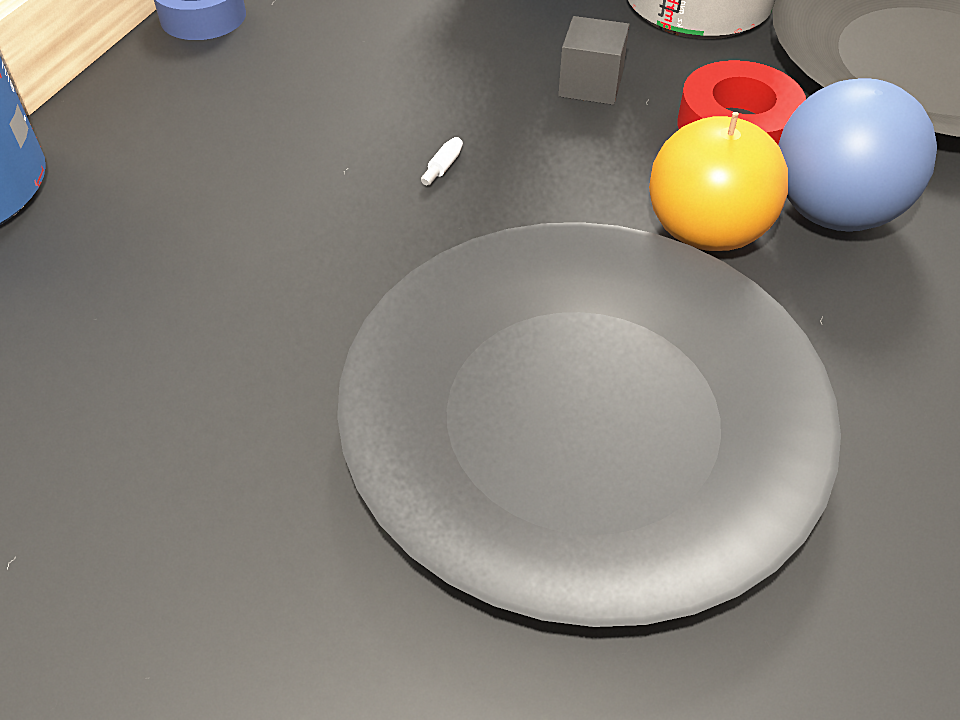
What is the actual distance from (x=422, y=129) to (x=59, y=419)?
0.229 metres

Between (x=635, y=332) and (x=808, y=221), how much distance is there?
11.6 cm

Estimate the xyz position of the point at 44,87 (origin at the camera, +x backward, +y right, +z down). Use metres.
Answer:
(-0.499, -0.230, -0.144)

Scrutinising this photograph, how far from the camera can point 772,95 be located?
1.580 feet

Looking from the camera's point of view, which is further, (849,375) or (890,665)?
(849,375)

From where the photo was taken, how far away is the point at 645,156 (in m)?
0.476

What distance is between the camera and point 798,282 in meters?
0.421

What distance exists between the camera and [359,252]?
432 mm

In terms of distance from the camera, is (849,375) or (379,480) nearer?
(379,480)

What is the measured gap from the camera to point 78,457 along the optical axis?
36.1 cm

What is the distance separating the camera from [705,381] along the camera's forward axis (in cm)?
38.0

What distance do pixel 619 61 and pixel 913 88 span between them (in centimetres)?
16.3

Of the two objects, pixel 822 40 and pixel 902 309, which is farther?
pixel 822 40

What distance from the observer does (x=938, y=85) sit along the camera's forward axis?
1.666ft

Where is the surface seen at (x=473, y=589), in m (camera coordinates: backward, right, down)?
(-0.307, -0.002, 0.075)

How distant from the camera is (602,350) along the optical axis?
1.280 ft

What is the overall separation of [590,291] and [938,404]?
14.6 centimetres
